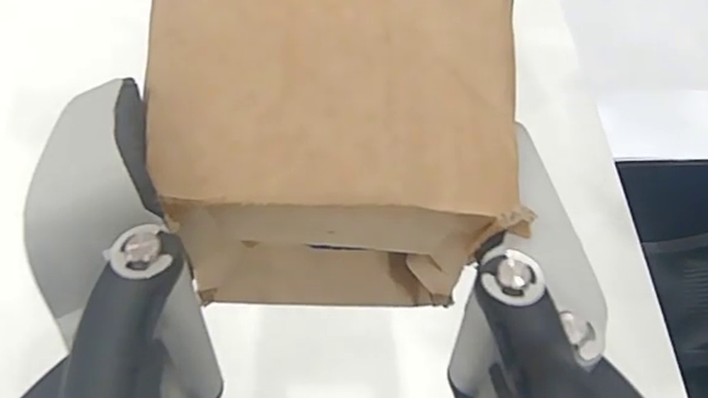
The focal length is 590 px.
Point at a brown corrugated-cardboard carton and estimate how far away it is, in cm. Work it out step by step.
Pixel: (329, 41)
Edges: (146, 91), (513, 74)
Apparent size = √((513 − 146)² + (91 − 74)²) = 367 px
True size ≈ 6.7 cm
Distance from the camera = focal length × true size / apparent size = 590 × 6.7 / 367 = 10.8 cm
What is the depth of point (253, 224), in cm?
10.2
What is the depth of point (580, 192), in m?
0.430
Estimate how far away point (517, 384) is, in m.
0.078
